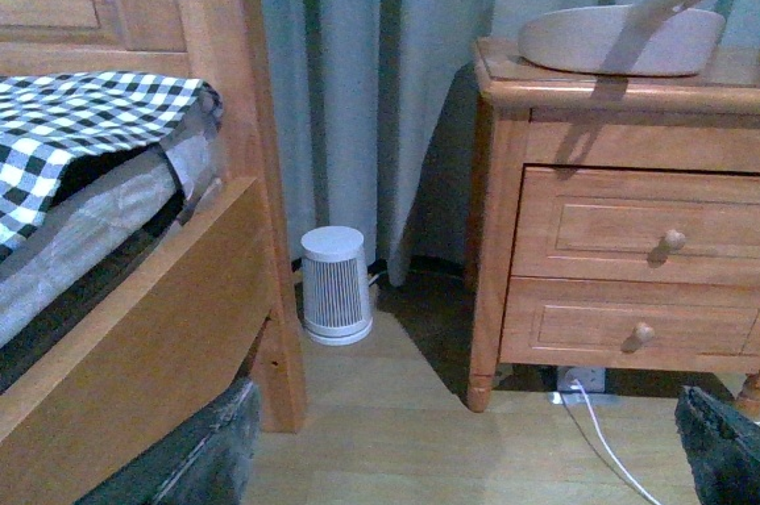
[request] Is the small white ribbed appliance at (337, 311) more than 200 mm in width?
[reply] No
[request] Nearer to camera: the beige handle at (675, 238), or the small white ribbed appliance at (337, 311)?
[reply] beige handle
